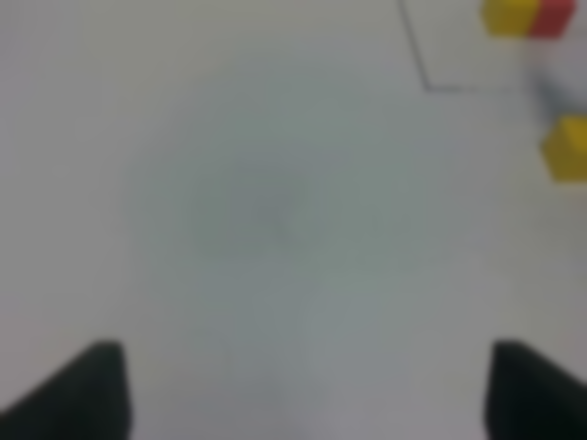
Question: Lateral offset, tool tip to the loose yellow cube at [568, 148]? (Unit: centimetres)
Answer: 19.3 centimeters right

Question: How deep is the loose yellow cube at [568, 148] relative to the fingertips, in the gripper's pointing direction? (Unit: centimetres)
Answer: About 21.8 centimeters

